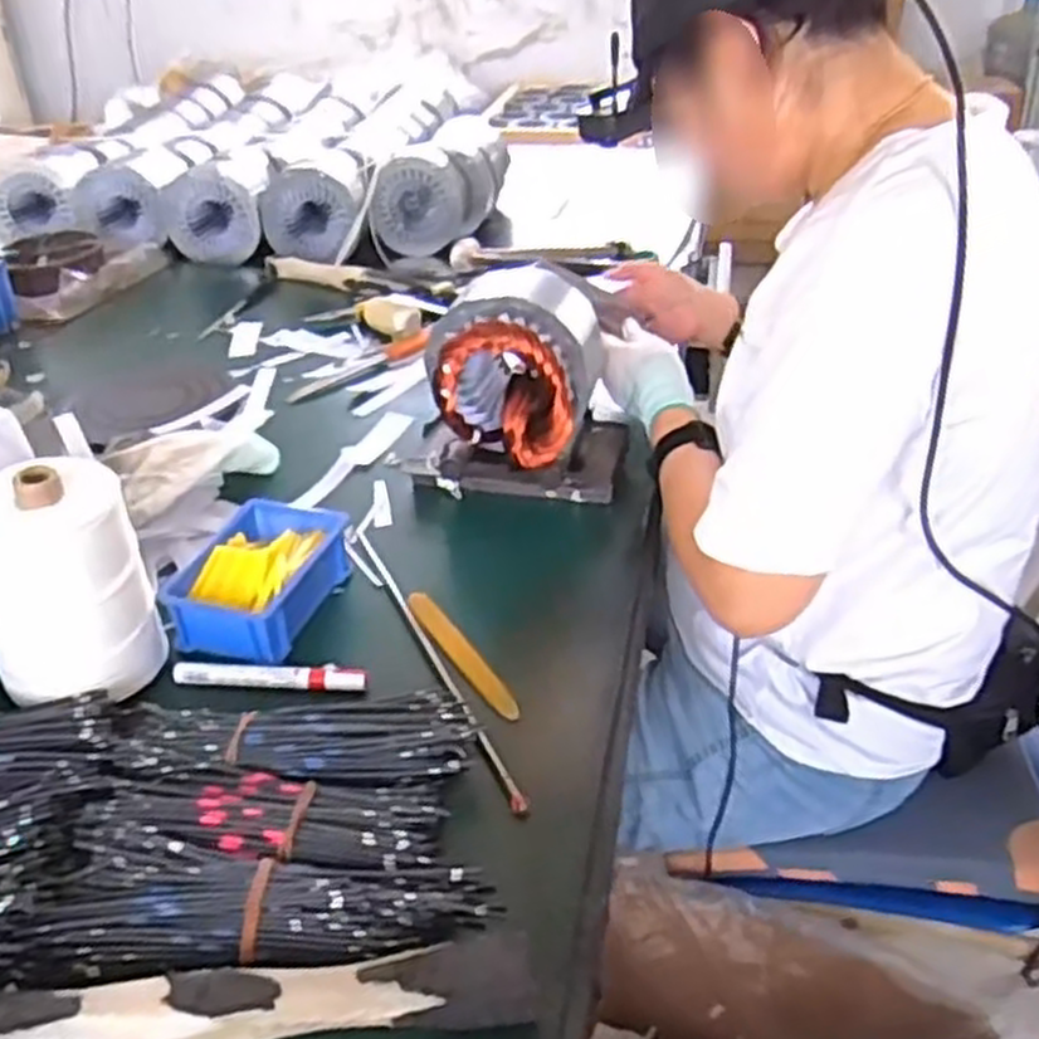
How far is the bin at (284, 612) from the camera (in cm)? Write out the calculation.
Edges: (169, 578), (347, 578)
True size across the view ≈ 14.2 cm
Apparent size = 347 − 169 = 178 px
Focal length ≈ 1000 px
Distance from the camera = focal length × true size / apparent size = 1000 × 14.2 / 178 = 79.8 cm
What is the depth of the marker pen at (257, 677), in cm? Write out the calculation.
Edges: (172, 672), (367, 679)
True size across the view ≈ 14.2 cm
Apparent size = √((367 − 172)² + (679 − 672)²) = 195 px
Distance from the camera = focal length × true size / apparent size = 1000 × 14.2 / 195 = 72.8 cm
